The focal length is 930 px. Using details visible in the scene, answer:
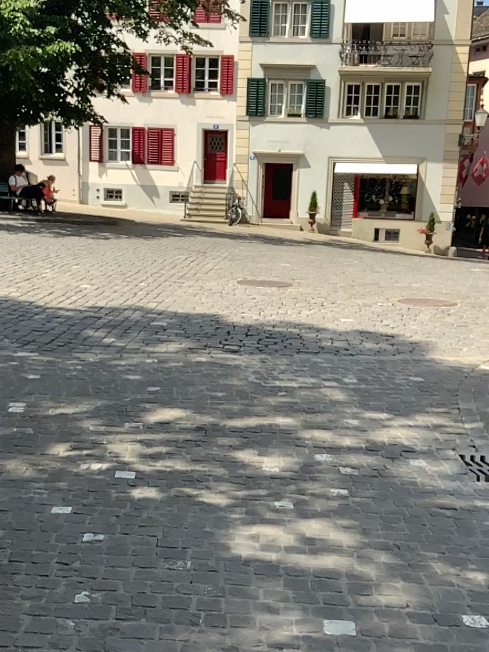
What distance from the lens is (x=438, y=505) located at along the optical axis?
14.2 feet

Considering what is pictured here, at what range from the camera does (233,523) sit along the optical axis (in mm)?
3945

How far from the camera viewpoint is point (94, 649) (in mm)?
2739

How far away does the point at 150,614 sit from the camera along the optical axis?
9.86 feet

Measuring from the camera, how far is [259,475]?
4.64m
